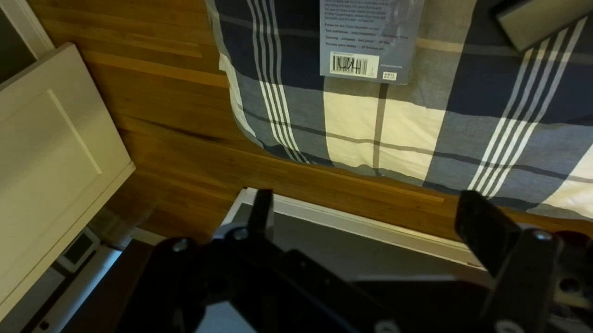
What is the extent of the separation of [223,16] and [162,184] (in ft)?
7.074

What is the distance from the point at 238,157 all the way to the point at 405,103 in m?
1.470

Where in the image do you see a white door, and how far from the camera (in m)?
[55,153], 1.674 m

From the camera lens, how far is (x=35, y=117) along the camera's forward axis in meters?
1.509

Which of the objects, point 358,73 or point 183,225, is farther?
point 183,225

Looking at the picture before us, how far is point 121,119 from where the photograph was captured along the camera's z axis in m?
1.952

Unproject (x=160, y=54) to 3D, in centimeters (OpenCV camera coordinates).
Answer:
(-60.0, -49.0, 146.6)

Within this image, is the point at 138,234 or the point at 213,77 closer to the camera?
the point at 213,77

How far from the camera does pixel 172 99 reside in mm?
1664

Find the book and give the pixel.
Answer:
(369,44)

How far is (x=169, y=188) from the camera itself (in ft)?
7.942

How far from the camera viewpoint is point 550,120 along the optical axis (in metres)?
0.384

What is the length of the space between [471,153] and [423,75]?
13.5 centimetres

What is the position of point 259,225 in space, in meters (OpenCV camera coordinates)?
(-0.015, 0.021, 0.127)

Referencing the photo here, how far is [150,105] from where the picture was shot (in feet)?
5.758

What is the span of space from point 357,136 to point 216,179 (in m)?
1.710

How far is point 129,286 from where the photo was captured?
10.523 ft

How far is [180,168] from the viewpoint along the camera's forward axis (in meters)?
2.149

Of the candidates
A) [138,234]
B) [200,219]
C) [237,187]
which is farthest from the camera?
[138,234]
